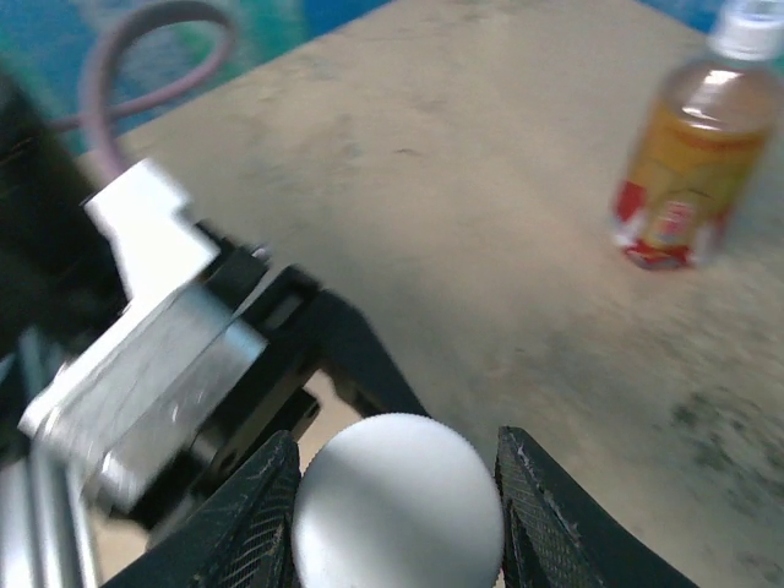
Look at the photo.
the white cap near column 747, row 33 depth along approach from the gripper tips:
19.0 centimeters
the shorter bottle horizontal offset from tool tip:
16.8 centimeters to the right
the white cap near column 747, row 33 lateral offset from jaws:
16.5 centimeters to the right
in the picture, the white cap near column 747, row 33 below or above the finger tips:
Above
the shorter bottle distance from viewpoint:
25.1 centimeters
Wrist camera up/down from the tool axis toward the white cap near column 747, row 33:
Up
